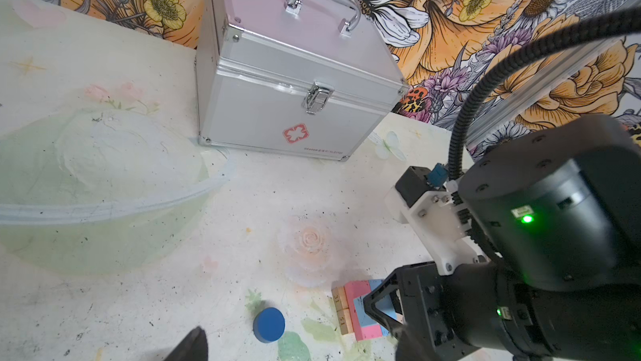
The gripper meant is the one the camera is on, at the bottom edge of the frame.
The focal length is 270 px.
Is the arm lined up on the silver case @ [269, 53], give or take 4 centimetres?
no
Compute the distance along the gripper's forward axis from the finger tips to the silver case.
24.4 centimetres
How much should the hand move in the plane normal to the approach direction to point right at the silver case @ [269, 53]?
left: 3.1 centimetres, up: 8.2 centimetres
